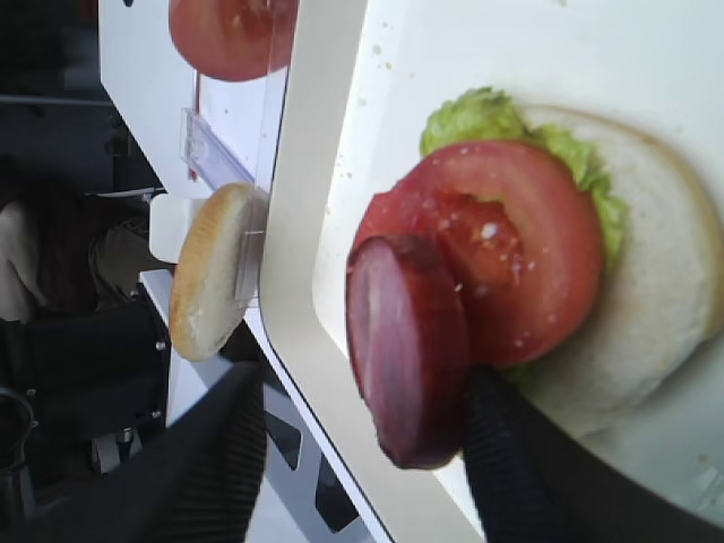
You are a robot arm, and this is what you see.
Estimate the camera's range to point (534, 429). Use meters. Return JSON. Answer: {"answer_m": 0.089}
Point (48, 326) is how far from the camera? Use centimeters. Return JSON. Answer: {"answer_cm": 39.8}
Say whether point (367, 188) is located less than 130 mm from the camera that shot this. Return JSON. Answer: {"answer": false}
